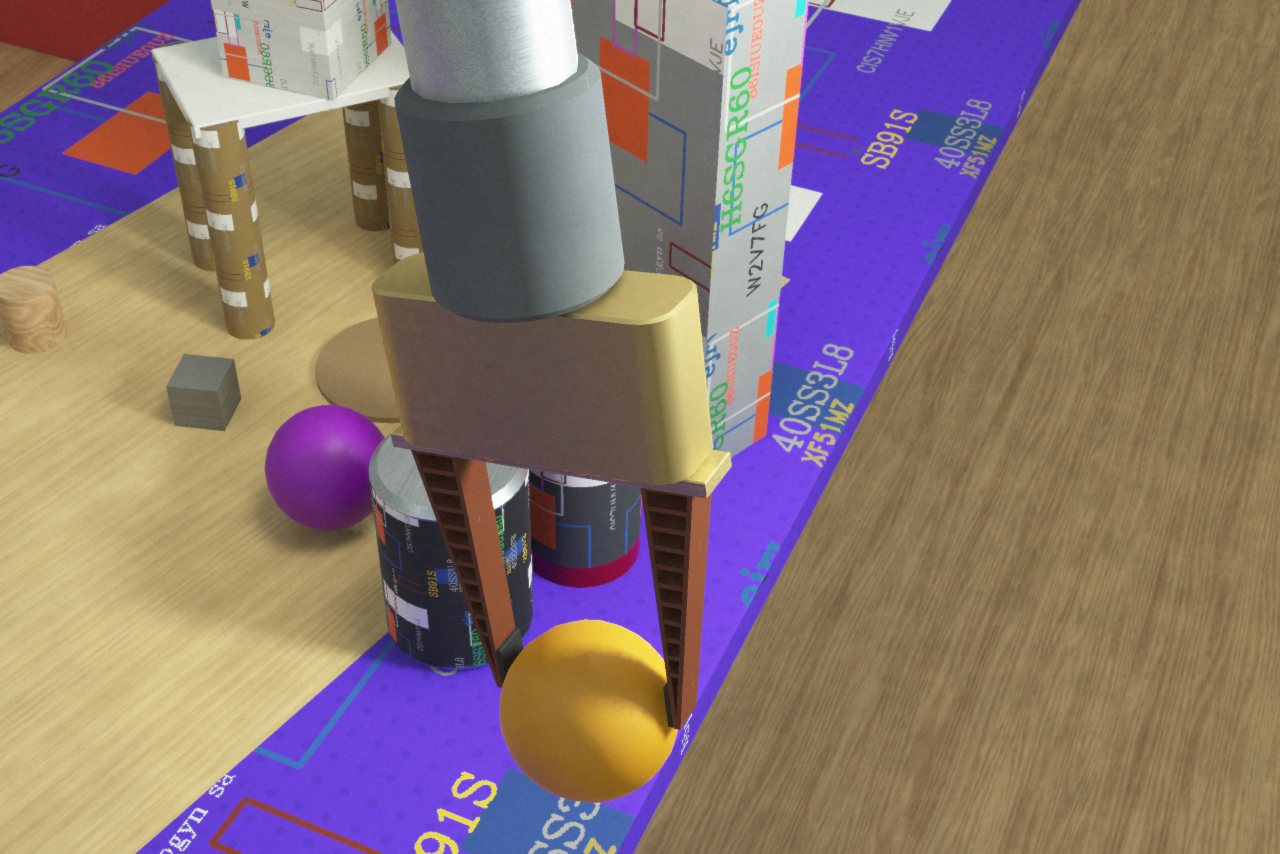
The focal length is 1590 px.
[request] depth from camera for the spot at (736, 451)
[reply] 90.8 cm
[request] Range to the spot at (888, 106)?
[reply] 121.7 cm
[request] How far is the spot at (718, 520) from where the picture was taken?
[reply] 87.0 cm
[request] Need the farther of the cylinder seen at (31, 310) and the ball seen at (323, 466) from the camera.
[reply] the cylinder
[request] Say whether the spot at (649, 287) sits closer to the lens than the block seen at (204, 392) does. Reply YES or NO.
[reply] YES
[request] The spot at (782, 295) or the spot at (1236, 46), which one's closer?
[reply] the spot at (782, 295)
